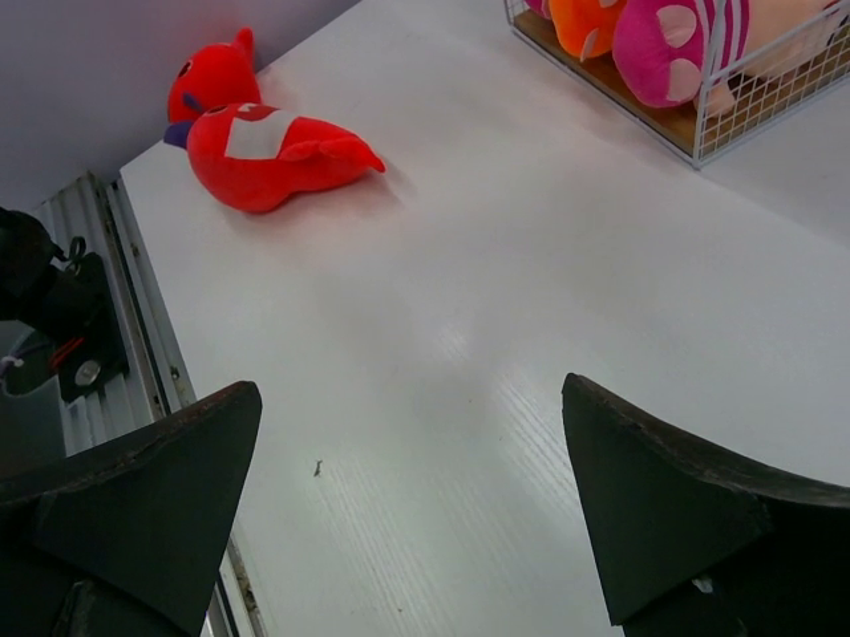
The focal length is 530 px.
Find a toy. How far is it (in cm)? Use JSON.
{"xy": [255, 153], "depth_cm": 49.1}
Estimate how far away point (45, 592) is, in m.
0.067
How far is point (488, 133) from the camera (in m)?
0.512
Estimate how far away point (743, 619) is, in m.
0.068
